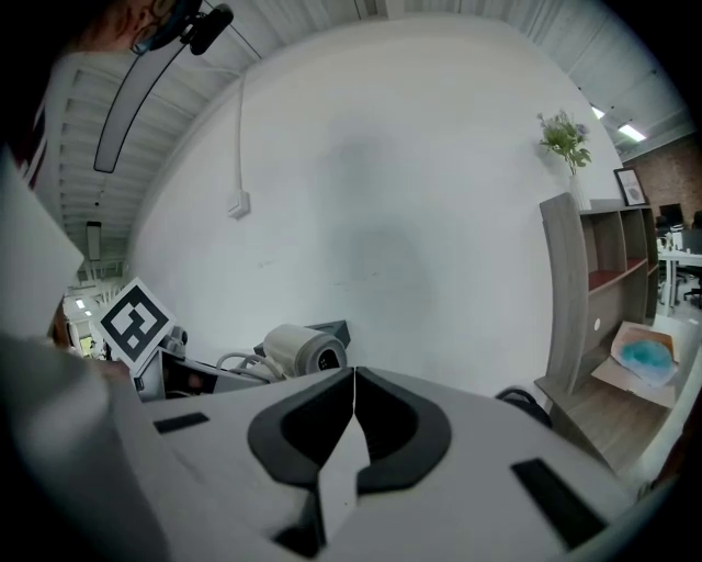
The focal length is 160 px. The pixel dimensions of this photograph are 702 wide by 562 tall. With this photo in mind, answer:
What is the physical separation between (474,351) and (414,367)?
19.0cm

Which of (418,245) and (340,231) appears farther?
(340,231)

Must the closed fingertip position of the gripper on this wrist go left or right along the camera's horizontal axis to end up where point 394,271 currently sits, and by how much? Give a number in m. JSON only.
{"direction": "right", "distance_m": 0.118}

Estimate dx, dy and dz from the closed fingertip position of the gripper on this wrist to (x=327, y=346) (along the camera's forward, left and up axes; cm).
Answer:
(6.3, 2.1, -1.5)

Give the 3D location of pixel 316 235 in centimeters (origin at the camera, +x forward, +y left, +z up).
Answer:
(48.7, 11.4, 14.4)

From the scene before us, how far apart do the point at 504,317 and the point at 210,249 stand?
115.9 centimetres

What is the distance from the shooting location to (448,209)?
0.393 m

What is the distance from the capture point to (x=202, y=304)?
67.7cm

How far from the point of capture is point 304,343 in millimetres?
166

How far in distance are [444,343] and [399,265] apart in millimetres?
263

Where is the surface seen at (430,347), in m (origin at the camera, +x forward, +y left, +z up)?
(0.442, -0.224, -0.189)

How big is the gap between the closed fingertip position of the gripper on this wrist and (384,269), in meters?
0.368

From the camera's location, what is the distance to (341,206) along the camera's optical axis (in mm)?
460

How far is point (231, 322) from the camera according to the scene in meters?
0.624

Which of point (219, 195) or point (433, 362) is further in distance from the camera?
point (219, 195)

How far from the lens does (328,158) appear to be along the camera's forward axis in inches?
17.79

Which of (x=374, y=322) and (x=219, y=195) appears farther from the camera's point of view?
(x=219, y=195)

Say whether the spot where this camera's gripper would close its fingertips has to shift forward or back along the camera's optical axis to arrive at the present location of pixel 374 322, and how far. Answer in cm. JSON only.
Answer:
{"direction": "forward", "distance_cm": 36.7}

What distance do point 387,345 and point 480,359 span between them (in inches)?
11.76

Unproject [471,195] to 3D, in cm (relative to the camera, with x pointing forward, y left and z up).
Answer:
(37.3, -32.5, 24.0)

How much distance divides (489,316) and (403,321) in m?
0.258

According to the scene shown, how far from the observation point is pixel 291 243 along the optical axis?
0.511 metres

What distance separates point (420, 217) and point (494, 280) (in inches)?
10.72

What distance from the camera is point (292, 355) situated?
0.162 meters

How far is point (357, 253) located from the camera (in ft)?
1.525
